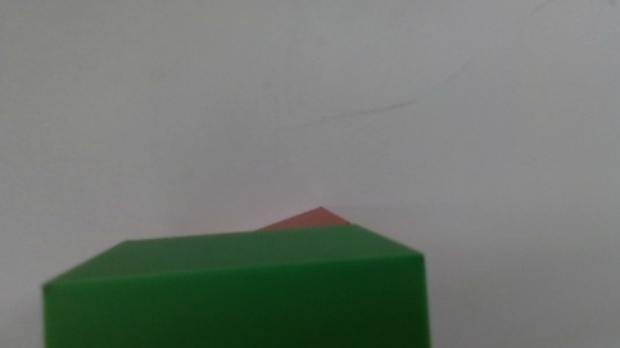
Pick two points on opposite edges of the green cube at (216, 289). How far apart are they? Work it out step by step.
Actual span ≈ 6.5 cm
Edge pixels: (44, 289), (425, 289)
Span in the image = 425 - 44 = 381 px
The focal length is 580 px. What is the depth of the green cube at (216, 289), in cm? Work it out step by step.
Distance from the camera = focal length * actual span / span in the image = 580 * 6.5 / 381 = 9.9 cm
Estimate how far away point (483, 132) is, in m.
0.172
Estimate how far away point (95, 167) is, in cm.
17.6
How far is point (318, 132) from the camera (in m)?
0.174
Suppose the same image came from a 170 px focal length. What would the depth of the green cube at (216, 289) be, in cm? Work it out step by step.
Distance from the camera = focal length * actual span / span in the image = 170 * 6.5 / 381 = 2.9 cm
